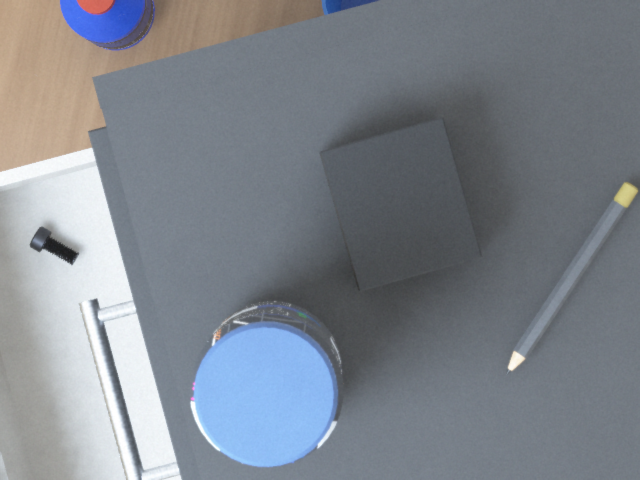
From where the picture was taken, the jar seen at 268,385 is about 0.925 metres away.
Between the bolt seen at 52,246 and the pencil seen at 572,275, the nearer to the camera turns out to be the pencil.
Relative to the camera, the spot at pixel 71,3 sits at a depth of 1.607 metres.
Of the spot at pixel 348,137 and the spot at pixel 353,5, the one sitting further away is the spot at pixel 353,5.
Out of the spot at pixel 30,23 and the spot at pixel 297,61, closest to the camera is the spot at pixel 297,61.
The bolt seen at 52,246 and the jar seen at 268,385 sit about 0.415 metres from each other.
